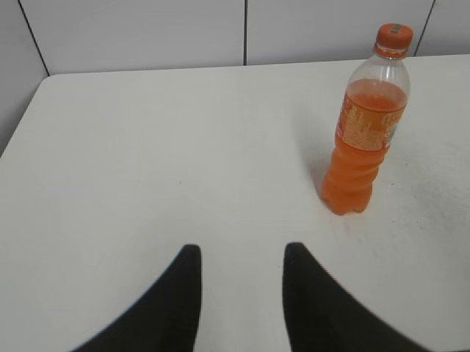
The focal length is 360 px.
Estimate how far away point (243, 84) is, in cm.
69.1
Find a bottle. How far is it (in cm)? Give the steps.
Position in the image: (363, 140)
Endpoints: (341, 111), (397, 127)
Apparent size = √((397 - 341)² + (127 - 111)²) = 58 px
Physical size ≈ 5.8 cm
Distance = focal length · physical size / apparent size = 360 · 5.8 / 58 = 36.0 cm
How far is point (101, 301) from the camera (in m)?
0.377
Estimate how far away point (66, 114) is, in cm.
62.3
